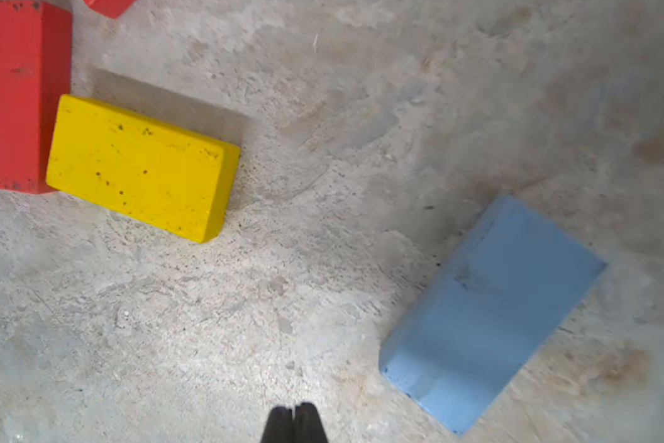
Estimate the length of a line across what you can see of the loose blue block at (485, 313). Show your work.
Actual size ≈ 6.0 cm
Edge pixels: (415, 401), (556, 226)
Size in pixels = √((556 - 415)² + (401 - 226)²) = 225 px
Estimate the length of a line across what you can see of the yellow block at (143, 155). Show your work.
Actual size ≈ 3.1 cm
Edge pixels: (124, 215), (155, 120)
Size in pixels = √((155 - 124)² + (215 - 120)²) = 100 px
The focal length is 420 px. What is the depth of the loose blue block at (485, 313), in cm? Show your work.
Distance from the camera = focal length × actual size / size in pixels = 420 × 6.0 / 225 = 11.2 cm
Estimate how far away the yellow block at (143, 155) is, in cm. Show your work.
Distance from the camera = focal length × actual size / size in pixels = 420 × 3.1 / 100 = 13.0 cm
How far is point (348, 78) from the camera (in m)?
0.134
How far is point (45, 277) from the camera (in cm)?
16.9
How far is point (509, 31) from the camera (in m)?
0.122
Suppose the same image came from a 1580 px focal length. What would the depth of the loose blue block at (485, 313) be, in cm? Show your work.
Distance from the camera = focal length × actual size / size in pixels = 1580 × 6.0 / 225 = 42.1 cm
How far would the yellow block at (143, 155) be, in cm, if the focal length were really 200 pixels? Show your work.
Distance from the camera = focal length × actual size / size in pixels = 200 × 3.1 / 100 = 6.2 cm
